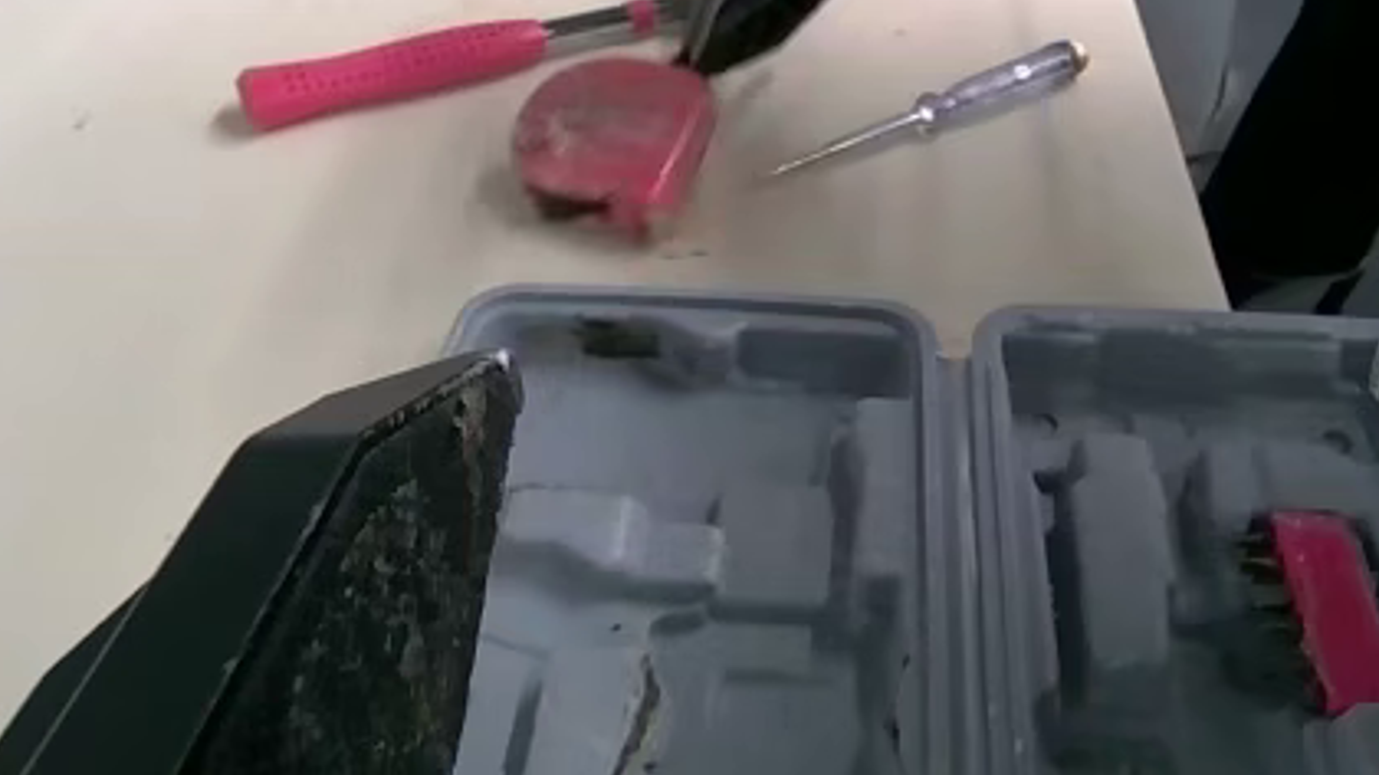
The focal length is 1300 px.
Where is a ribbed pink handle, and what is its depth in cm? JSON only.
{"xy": [280, 93], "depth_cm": 40.6}
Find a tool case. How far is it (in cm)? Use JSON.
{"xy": [1104, 681], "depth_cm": 24.7}
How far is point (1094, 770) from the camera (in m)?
0.236
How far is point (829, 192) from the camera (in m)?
0.388
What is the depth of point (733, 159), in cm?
40.1
